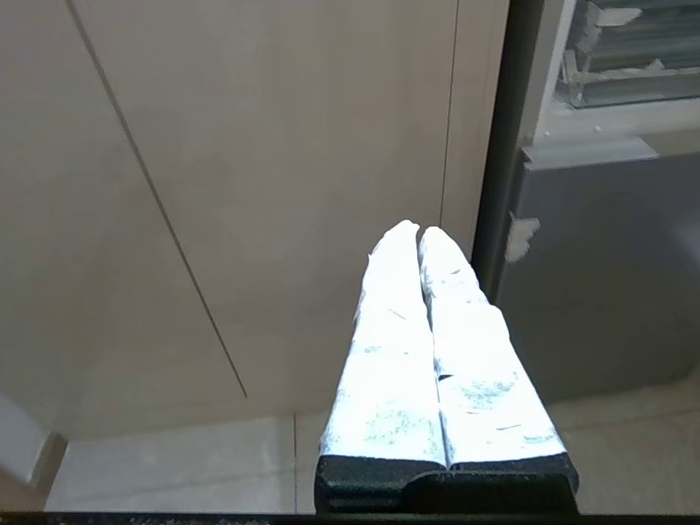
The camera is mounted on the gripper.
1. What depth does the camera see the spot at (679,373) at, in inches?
48.9 inches
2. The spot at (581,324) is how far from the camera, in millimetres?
1008 millimetres
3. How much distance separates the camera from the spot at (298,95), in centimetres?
68.3 centimetres
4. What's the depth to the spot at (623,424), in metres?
1.219 metres
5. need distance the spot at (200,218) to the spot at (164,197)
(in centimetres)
6.7 centimetres
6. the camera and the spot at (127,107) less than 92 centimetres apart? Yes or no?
yes
